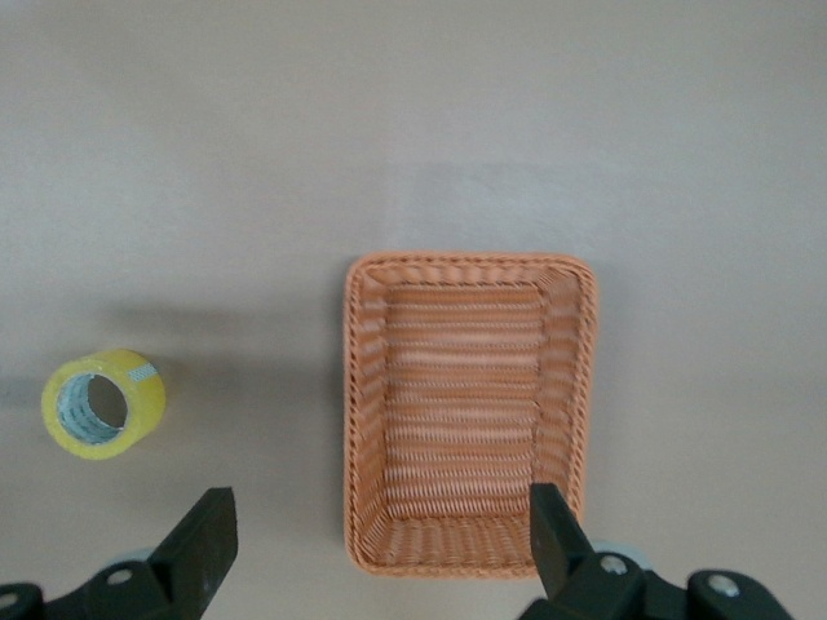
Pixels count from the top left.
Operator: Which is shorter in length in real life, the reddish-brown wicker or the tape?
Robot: tape
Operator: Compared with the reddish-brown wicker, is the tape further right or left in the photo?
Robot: left
